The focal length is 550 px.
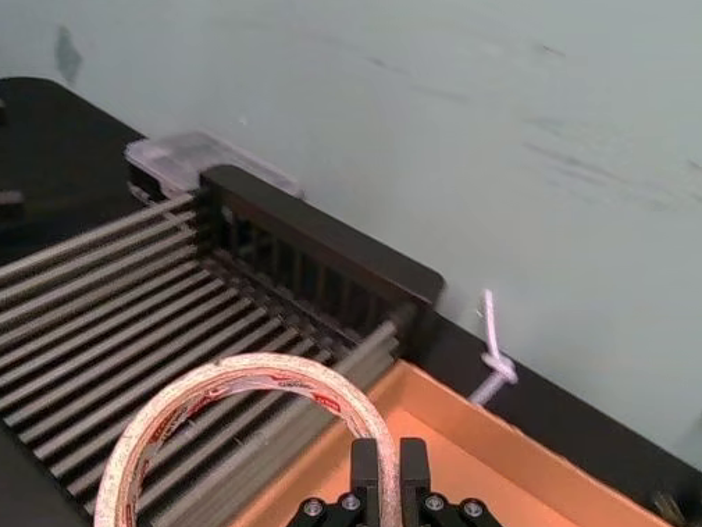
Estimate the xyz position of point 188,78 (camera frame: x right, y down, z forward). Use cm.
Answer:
(-17.0, -19.3, 58.5)

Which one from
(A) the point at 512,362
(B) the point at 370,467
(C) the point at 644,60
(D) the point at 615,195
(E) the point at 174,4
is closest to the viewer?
(B) the point at 370,467

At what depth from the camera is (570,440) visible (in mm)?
363

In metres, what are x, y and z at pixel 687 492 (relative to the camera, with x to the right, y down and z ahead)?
(0.217, 0.148, 0.337)

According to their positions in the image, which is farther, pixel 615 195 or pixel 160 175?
pixel 160 175

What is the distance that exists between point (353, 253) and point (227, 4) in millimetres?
290

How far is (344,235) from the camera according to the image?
0.379 metres

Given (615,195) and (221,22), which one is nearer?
(615,195)

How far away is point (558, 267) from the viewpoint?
0.379 meters

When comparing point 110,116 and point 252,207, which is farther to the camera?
point 110,116

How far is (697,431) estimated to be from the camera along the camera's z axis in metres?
0.355

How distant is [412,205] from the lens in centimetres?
44.6

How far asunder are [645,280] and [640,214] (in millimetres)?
44

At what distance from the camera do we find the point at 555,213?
0.366 meters

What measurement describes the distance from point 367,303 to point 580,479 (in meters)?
0.169

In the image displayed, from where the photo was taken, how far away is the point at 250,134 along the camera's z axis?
55.0cm

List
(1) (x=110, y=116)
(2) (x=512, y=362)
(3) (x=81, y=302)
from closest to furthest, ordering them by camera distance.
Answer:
1. (3) (x=81, y=302)
2. (2) (x=512, y=362)
3. (1) (x=110, y=116)

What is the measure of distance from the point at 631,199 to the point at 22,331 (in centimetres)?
39.2

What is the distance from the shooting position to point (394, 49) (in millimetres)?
404

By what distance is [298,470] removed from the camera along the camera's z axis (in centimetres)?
28.1

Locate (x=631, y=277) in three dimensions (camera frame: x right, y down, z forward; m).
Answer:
(0.182, 0.009, 0.347)

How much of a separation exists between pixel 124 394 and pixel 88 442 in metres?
0.035
